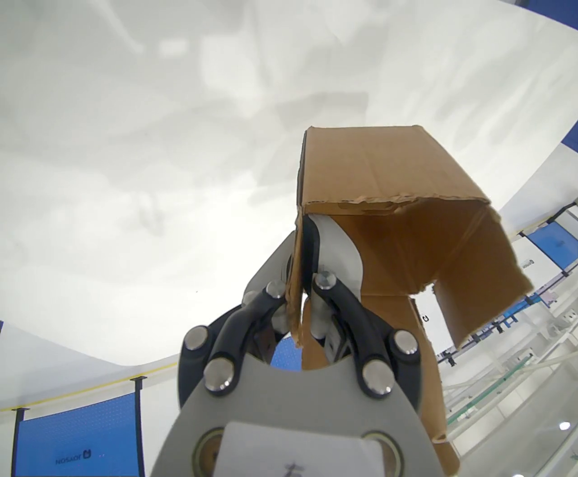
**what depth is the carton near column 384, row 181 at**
about 0.099 m

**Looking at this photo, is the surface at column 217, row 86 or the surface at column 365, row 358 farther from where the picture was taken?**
the surface at column 217, row 86

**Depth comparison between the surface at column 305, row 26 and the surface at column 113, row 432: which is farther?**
the surface at column 113, row 432

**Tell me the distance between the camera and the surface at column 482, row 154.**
about 0.324 m

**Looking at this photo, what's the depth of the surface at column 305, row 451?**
about 0.043 m

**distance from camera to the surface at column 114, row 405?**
about 2.181 m

